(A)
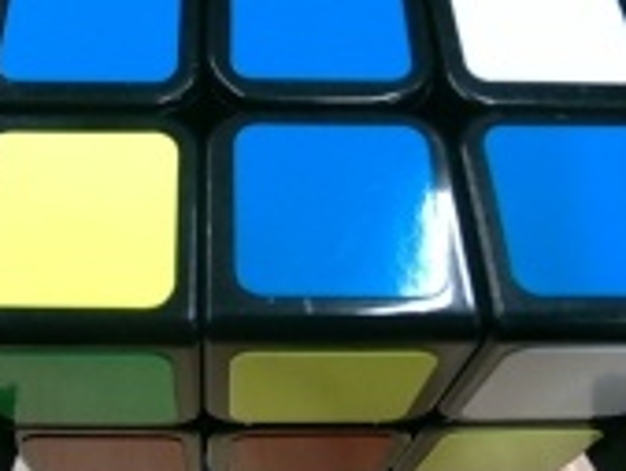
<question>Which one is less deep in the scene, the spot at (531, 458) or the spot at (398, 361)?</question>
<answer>the spot at (398, 361)</answer>
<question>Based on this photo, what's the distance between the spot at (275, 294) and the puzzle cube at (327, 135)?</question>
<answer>1.6 centimetres</answer>
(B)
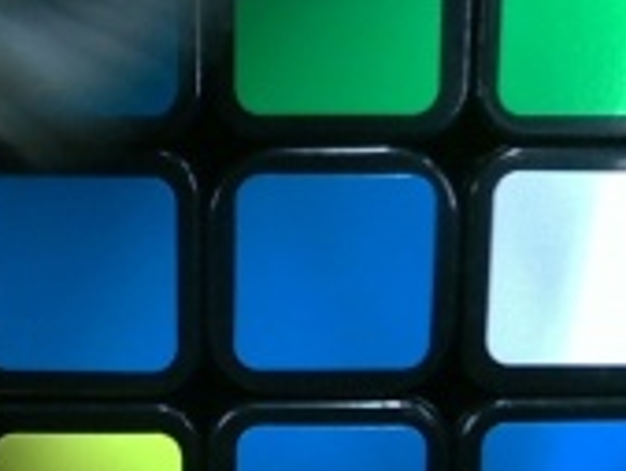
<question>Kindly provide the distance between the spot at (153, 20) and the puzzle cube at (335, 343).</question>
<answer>3.2 centimetres</answer>
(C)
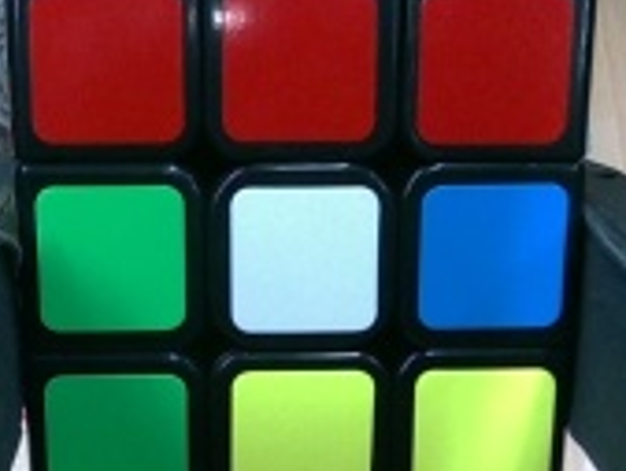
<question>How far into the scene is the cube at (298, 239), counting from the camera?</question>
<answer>8.6 centimetres</answer>
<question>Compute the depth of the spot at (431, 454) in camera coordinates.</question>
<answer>9.2 centimetres</answer>
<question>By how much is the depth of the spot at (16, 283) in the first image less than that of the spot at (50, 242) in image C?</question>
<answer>2.3 centimetres</answer>
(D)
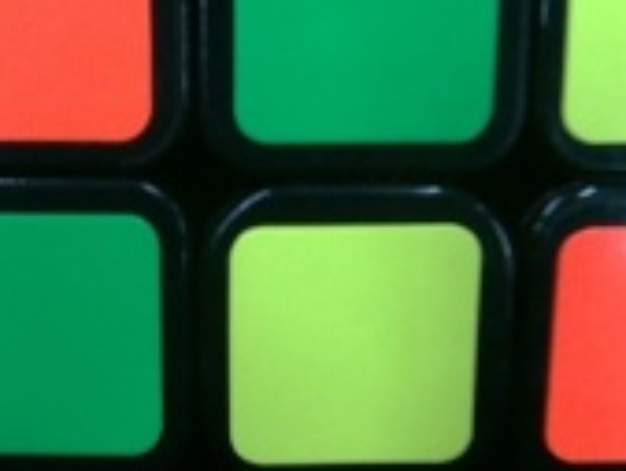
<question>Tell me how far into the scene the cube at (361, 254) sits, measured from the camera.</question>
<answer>6.5 centimetres</answer>
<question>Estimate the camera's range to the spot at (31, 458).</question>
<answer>6.7 centimetres</answer>
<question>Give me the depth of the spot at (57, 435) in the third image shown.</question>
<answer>8.9 centimetres</answer>
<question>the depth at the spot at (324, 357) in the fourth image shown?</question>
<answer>6.7 centimetres</answer>
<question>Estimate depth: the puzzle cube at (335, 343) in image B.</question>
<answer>7.2 centimetres</answer>
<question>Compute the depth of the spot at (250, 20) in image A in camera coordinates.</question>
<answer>7.7 centimetres</answer>
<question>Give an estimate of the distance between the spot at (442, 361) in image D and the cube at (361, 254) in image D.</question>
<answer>1.1 centimetres</answer>
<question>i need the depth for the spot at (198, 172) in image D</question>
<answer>6.4 centimetres</answer>
